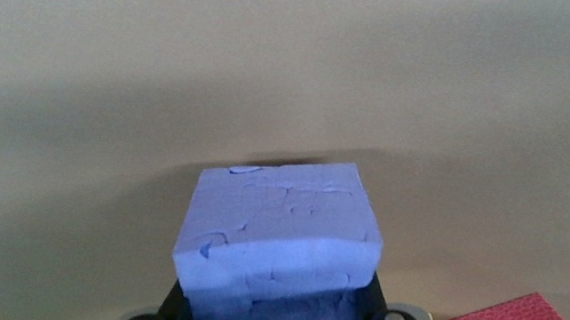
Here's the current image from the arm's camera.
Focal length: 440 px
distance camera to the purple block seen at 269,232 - 0.136 meters
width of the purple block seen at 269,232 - 0.064 meters
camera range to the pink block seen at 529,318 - 0.226 meters
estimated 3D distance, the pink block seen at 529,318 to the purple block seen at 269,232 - 0.169 meters
